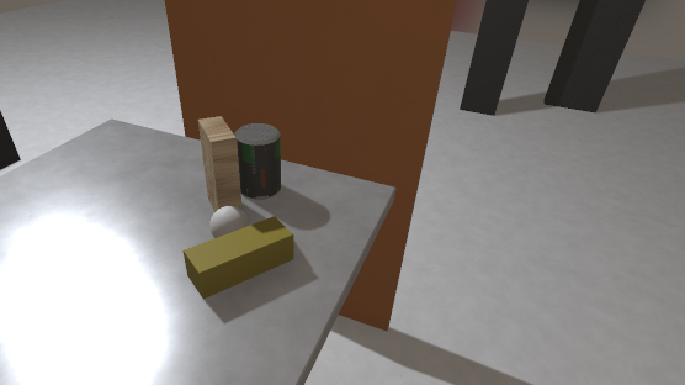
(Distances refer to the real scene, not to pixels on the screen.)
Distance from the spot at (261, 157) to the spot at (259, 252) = 18.4 cm
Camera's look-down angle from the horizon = 33 deg
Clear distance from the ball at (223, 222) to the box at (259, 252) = 0.8 cm
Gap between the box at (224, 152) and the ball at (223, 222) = 1.4 cm
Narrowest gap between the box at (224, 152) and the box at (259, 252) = 7.2 cm
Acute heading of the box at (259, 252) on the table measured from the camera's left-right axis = 38 deg
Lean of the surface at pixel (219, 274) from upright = 0 deg
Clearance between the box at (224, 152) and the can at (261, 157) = 1.8 cm
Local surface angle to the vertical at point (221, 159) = 0 deg
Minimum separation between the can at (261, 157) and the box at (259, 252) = 10.8 cm
